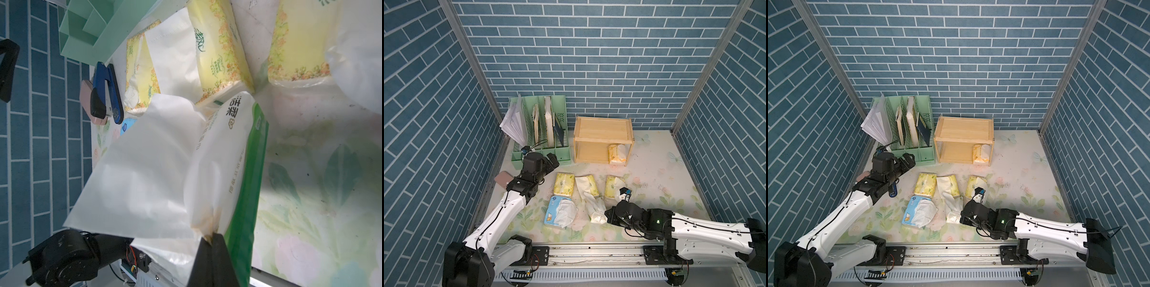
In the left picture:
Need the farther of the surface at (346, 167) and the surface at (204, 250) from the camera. That would be the surface at (346, 167).
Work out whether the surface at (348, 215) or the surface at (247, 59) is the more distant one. That's the surface at (247, 59).
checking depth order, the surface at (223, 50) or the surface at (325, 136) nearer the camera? Pretty sure it's the surface at (325, 136).
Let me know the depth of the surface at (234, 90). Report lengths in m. Around 0.172m.
